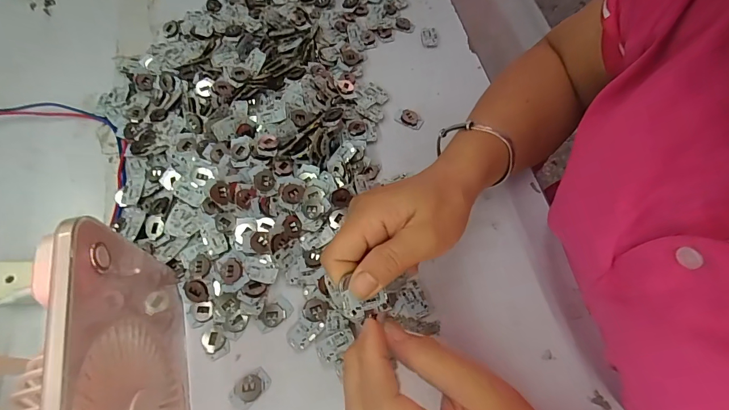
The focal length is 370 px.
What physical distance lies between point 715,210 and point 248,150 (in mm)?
326

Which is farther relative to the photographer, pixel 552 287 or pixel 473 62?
pixel 473 62

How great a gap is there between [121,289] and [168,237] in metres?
0.052

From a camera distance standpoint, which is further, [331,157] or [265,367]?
[331,157]

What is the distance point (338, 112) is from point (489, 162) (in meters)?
0.159

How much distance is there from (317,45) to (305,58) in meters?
0.024

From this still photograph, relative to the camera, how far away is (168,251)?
1.049 ft

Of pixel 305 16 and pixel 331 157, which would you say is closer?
pixel 331 157

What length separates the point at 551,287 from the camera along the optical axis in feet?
1.066

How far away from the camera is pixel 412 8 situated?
18.58 inches

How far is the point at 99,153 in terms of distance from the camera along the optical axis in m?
0.374

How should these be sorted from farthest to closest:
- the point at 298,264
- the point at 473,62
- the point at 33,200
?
the point at 473,62 > the point at 33,200 > the point at 298,264

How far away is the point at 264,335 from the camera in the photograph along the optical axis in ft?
0.981

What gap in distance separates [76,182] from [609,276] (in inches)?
17.88

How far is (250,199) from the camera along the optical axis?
33.0 centimetres

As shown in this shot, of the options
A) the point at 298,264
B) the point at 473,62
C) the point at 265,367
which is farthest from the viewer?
the point at 473,62

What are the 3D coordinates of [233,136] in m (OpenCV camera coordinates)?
(-0.125, -0.066, 0.357)

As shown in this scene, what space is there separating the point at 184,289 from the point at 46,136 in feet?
0.783

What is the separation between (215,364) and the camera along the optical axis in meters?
0.290

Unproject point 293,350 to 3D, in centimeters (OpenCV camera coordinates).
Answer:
(-5.6, 11.4, 29.3)

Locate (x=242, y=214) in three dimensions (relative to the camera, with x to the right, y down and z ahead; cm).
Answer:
(-10.8, 0.8, 32.9)

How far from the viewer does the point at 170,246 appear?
12.73 inches

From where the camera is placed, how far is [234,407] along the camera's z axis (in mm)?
277
